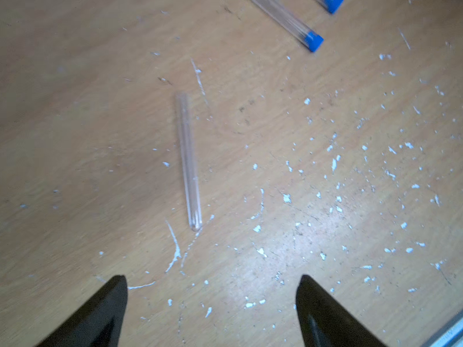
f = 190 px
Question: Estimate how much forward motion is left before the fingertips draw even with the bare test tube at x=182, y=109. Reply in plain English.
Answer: Approximately 17.9 cm.

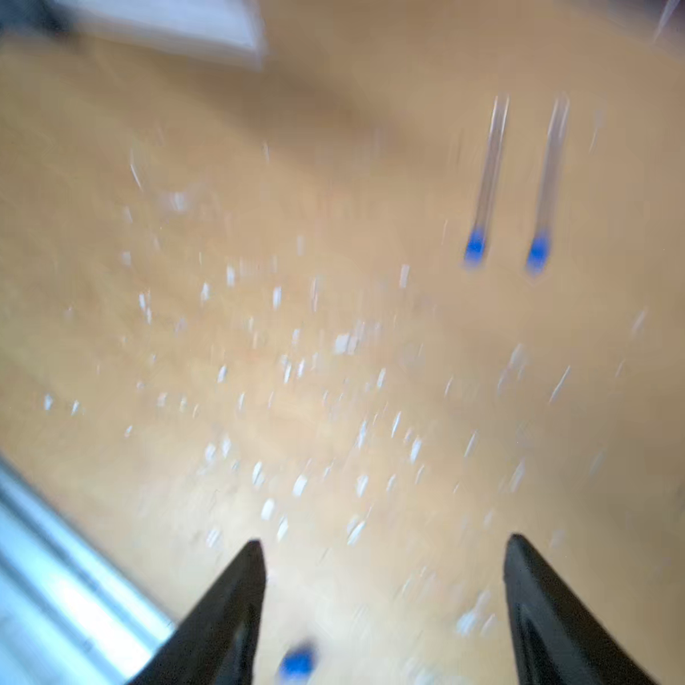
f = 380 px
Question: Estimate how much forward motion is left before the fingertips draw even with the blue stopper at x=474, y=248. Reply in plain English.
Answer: Approximately 28.1 cm.

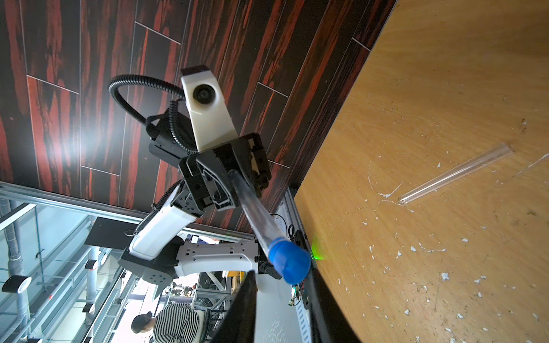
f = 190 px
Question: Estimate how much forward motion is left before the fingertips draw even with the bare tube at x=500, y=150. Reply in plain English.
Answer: Approximately 16.7 cm.

